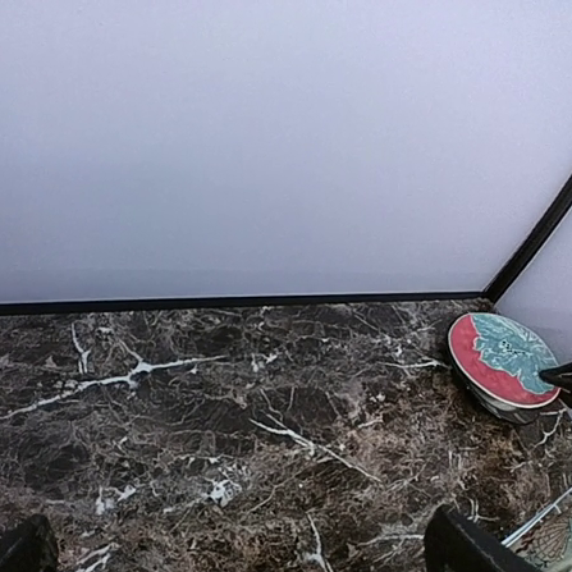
Prompt: What translation, sideways and vertical only, points the jaws at the cream mug at (571,544)?
Response: That's 13.3in to the right and 10.0in down.

Prompt: How far ahead, along the approach direction, is the cream mug at (571,544) from the gripper fingers?
Response: 4.8in more.

